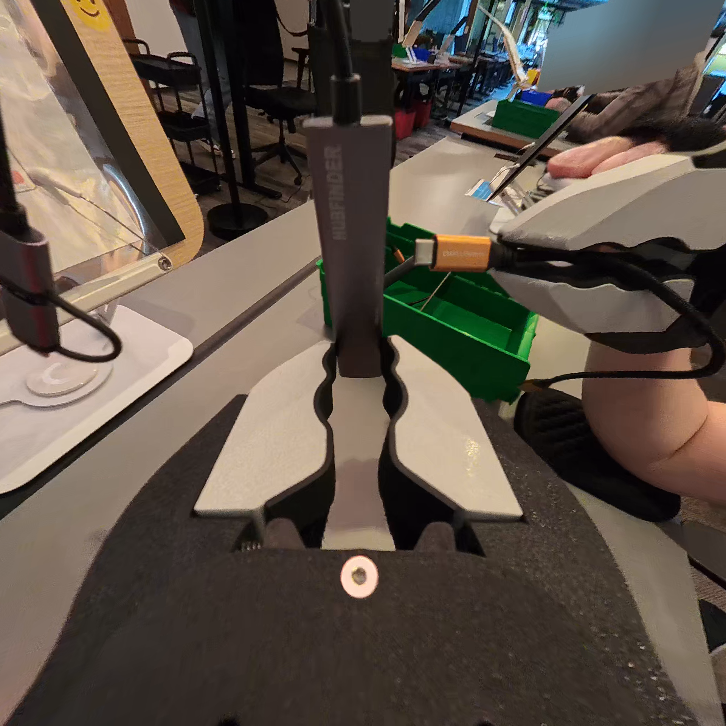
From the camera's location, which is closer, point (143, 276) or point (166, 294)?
point (143, 276)

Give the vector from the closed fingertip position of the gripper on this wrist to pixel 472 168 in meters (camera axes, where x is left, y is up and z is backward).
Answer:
(-0.453, 0.794, -1.113)

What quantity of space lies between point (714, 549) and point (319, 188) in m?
0.70

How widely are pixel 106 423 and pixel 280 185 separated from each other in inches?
106.69

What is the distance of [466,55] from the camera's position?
4923 millimetres

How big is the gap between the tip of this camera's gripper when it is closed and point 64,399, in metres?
0.36

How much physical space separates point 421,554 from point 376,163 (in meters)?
0.09

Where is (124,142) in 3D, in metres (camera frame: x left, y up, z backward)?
(0.202, 0.187, -0.258)

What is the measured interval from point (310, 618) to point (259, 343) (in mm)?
408

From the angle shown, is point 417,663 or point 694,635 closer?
point 417,663

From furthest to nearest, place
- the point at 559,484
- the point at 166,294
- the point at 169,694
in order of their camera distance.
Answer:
the point at 166,294, the point at 559,484, the point at 169,694

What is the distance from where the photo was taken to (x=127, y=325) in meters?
0.41

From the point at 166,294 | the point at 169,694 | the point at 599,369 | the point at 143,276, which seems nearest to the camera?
the point at 169,694

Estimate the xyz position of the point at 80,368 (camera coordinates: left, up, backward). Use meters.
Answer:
(0.318, -0.007, -0.343)

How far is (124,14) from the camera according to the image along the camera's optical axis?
188.8cm

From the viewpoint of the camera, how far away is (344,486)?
312 millimetres

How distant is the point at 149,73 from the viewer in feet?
5.55

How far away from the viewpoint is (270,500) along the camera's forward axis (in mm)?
64

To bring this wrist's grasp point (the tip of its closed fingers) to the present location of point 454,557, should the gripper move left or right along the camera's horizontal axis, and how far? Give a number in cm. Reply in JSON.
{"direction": "right", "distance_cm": 1.7}

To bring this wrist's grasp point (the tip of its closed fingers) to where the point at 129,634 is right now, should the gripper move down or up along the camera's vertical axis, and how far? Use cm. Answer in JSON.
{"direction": "down", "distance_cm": 4.7}

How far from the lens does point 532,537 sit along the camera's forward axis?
0.06 meters

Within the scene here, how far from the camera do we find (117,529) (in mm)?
59

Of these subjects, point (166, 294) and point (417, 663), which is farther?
point (166, 294)

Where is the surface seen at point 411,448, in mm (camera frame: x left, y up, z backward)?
(-12, -22, -77)

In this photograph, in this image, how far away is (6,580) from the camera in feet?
0.75

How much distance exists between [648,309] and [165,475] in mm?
180

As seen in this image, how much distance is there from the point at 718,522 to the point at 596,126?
1772mm
